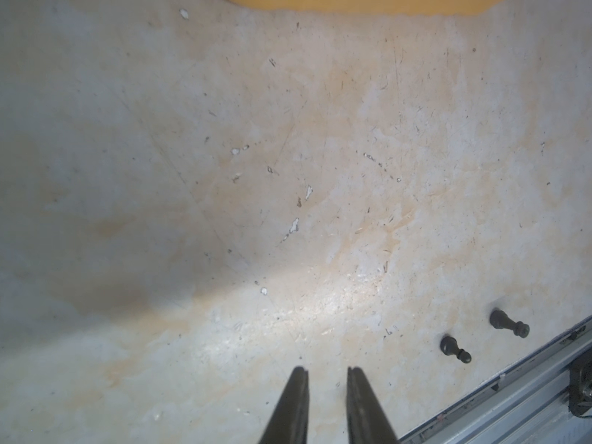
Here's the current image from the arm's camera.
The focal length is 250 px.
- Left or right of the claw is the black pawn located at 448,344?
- right
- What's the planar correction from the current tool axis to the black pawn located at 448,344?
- 11.2 centimetres right, 8.9 centimetres down
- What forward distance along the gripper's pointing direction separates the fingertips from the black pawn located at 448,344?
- 8.7 centimetres
